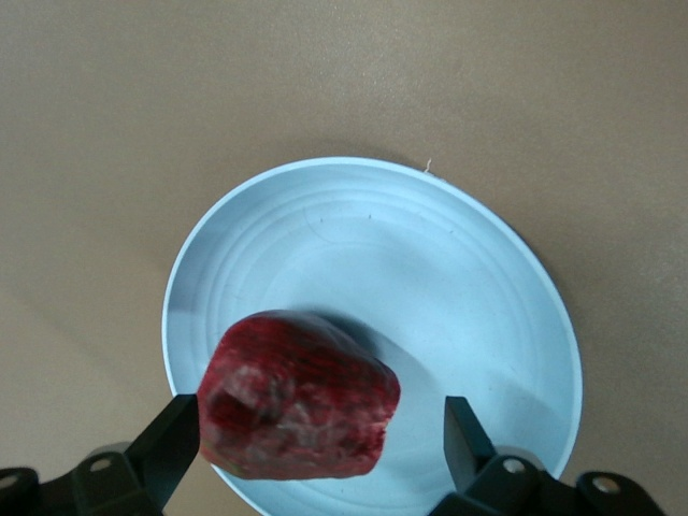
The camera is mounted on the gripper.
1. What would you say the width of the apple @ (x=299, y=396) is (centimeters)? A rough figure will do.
8cm.
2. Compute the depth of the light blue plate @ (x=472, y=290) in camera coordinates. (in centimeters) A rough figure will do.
18cm.
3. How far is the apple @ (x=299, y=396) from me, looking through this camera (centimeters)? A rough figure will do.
14cm.
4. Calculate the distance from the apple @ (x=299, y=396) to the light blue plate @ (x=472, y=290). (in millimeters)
88mm.
